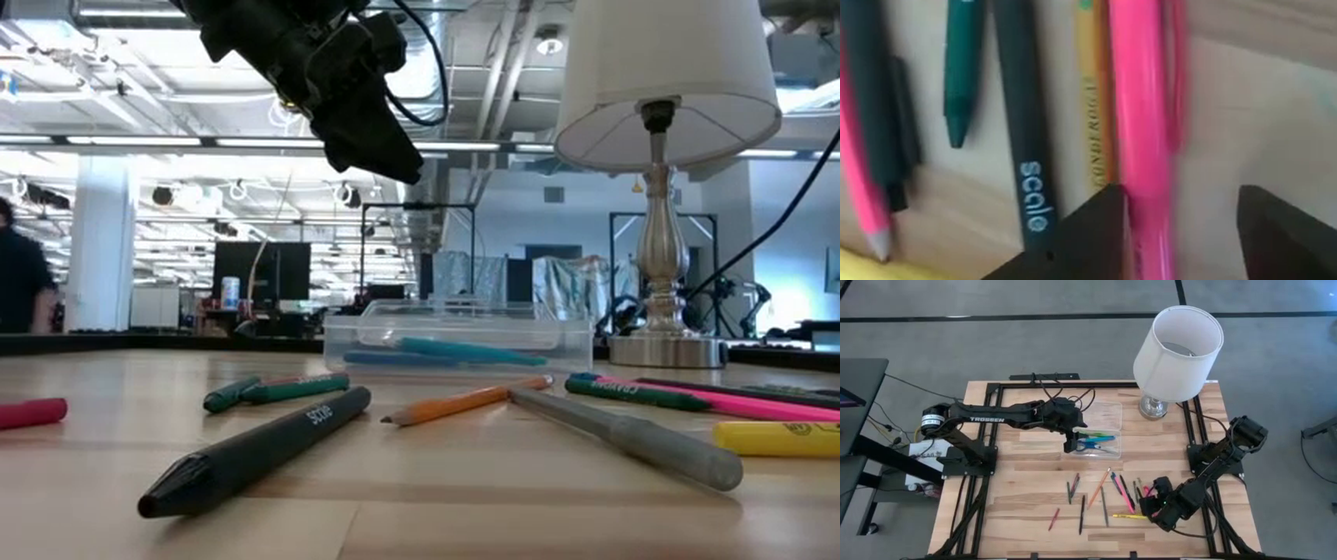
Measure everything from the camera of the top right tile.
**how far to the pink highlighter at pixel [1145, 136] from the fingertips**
18 mm.

